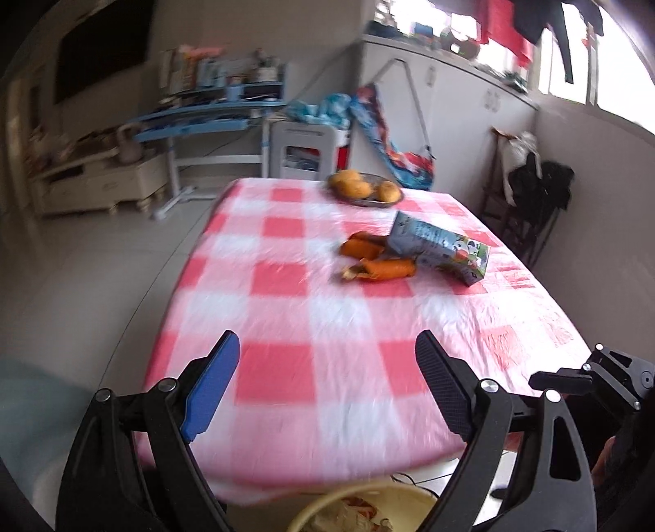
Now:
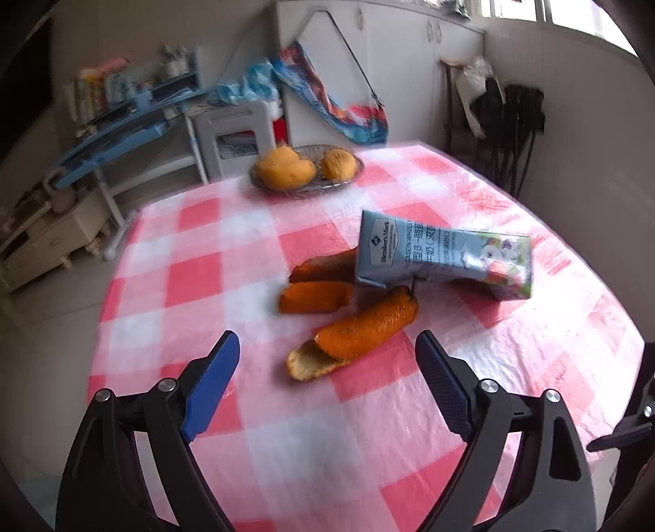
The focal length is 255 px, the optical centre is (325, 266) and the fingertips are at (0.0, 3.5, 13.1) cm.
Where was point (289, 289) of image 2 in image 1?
[348, 241]
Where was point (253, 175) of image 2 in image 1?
[329, 182]
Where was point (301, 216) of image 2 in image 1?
[358, 215]
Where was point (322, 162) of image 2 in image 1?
[377, 187]
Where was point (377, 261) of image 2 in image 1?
[399, 233]
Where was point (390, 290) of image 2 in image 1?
[402, 258]
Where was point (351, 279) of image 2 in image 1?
[383, 244]
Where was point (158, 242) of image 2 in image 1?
[255, 202]
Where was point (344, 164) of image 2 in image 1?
[391, 191]
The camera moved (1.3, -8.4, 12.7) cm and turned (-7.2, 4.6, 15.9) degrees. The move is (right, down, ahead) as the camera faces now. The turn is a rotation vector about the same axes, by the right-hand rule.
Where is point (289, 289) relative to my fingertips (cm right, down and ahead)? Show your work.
In image 1: (348, 241)
Lens distortion: small
Corrected for the turn = (348, 241) rotated by (7.2, -4.6, -15.9) degrees = (316, 206)
Parallax in y = 206 − 289 = -83 px
Pixels from centre = 206 − 266 = -60 px
Depth = (focal length × move down − pixels from centre × move ahead) ÷ parallax = (255 × (-8.4) − (-60) × 12.7) ÷ (-83) = (-2142 − (-762)) ÷ (-83) = -1380 ÷ (-83) = 16.6 cm
Right of the camera = (x − centre x) × depth ÷ focal length = (289 − 325) × 16.6 ÷ 255 = -2.3 cm
Down from the camera = (y − centre y) × depth ÷ focal length = (289 − 266) × 16.6 ÷ 255 = 1.5 cm
Offset = (right, down, depth) − fingertips = (-2.3, 1.5, 16.6) − (0.0, 3.5, 13.1) = (-2.3, -2.0, 3.5) cm
Is that point where the fingertips would close? no
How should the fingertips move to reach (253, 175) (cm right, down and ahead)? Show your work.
In image 1: (329, 182)
Lens distortion: too large to triangulate
Depth by eye ≈ 30.4 cm
Right of the camera ≈ -9.4 cm
Down from the camera ≈ -11.7 cm
Offset = (right, down, depth) − fingertips = (-9.4, -11.7, 30.4) − (0.0, 3.5, 13.1) = (-9.4, -15.2, 17.3) cm
Is that point where the fingertips would close? no
